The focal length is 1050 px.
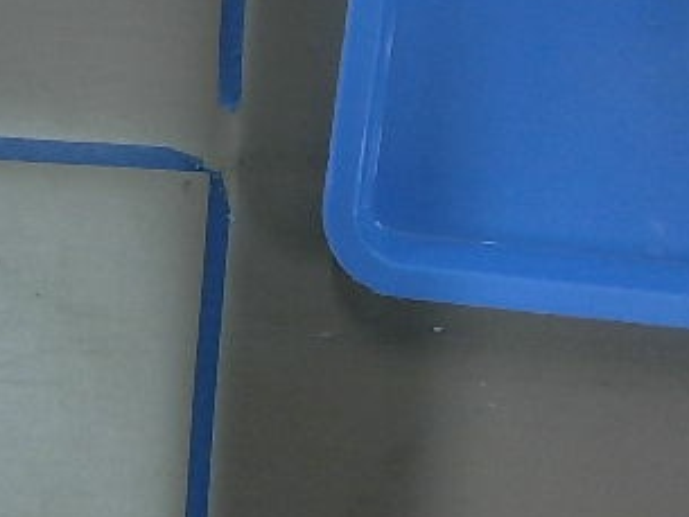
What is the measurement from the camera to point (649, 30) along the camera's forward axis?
1.565 ft

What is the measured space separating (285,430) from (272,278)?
0.07m

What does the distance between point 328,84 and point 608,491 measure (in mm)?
230

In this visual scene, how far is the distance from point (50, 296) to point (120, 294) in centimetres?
3.2

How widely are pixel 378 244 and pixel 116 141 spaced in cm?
12.3

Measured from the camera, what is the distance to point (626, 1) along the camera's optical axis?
47.4cm

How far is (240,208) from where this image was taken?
465 mm

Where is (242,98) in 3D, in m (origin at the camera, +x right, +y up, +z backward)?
(-0.045, 0.070, -0.458)

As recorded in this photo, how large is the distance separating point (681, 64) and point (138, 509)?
0.31 metres

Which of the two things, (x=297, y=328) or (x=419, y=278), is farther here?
(x=297, y=328)

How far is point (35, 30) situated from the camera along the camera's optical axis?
0.44 meters

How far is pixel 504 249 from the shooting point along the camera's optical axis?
1.577ft

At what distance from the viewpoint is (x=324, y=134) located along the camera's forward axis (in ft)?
1.53

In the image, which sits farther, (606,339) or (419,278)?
(606,339)

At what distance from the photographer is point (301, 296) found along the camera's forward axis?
47.4 cm

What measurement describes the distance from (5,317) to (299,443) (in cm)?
14.6

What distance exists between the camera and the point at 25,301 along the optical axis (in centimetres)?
45.7

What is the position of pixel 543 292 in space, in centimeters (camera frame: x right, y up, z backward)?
(8.2, -1.4, -45.5)

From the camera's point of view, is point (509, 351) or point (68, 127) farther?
point (509, 351)

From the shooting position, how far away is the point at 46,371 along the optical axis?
0.46m

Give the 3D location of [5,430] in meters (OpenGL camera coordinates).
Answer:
(-0.154, -0.079, -0.464)
